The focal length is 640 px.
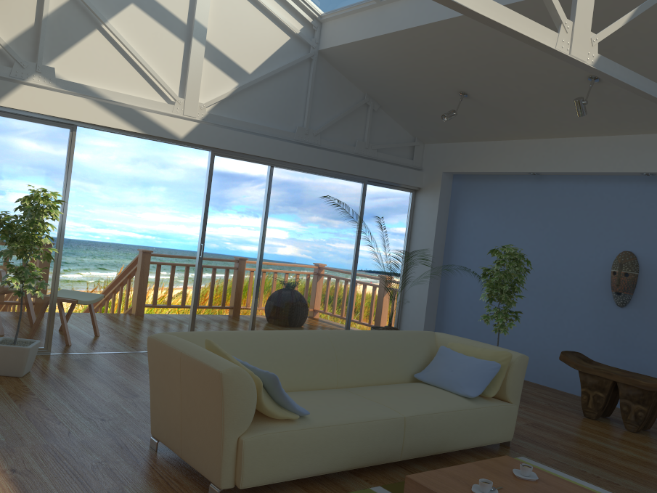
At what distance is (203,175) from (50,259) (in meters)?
8.19

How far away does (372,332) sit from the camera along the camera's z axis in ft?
15.1

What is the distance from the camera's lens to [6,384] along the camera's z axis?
447 centimetres

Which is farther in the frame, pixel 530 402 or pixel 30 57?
pixel 530 402

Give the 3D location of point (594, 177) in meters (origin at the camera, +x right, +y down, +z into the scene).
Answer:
(2.66, -0.69, 6.49)

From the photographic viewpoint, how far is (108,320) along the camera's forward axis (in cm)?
742

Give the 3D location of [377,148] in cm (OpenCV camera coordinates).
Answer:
(57, -115, 754)

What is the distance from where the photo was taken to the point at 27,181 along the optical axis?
528 centimetres

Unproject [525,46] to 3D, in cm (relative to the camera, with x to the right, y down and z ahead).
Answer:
(166, -168, 542)

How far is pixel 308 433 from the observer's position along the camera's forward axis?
3261mm

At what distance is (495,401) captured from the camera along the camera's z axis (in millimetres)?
4287

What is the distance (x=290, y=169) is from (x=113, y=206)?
650cm

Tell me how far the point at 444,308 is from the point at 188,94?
156 inches

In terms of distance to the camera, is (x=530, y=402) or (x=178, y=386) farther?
(x=530, y=402)

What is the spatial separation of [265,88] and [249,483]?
4.48m

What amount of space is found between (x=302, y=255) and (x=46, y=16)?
339 cm

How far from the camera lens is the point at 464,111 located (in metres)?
6.86

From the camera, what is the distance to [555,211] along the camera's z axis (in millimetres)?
6792

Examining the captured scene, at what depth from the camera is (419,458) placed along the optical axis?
4.01m

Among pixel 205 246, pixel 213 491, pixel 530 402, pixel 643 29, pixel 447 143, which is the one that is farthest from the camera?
pixel 447 143

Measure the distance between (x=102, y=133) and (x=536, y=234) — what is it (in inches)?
332

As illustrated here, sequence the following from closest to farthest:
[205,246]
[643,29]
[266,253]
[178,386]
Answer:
[178,386] → [643,29] → [205,246] → [266,253]

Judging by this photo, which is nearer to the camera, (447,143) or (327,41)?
(327,41)
